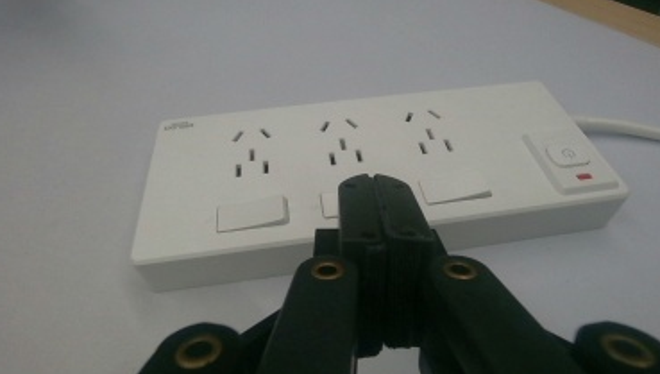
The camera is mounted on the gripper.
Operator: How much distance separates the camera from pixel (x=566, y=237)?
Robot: I'd say 0.188 m.
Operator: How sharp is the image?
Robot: Slightly soft and hazy
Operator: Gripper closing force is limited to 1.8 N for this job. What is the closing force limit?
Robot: 1.8 N
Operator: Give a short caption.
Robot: Black gripper over a white power strip
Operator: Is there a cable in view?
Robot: Yes, a white cable is in view.
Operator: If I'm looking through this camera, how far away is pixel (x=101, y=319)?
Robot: Roughly 0.164 m.
